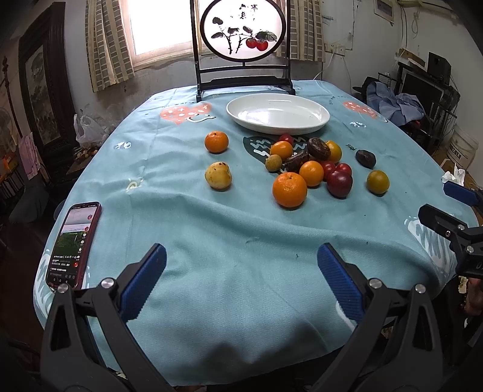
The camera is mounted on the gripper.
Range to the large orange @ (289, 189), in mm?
Roughly 222 mm.
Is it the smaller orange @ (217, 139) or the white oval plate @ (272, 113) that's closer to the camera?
The smaller orange.
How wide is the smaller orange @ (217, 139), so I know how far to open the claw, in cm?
Roughly 4.5 cm.
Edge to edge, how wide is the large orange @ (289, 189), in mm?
Roughly 45 mm.
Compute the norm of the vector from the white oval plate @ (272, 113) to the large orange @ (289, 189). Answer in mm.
Roughly 313 mm.
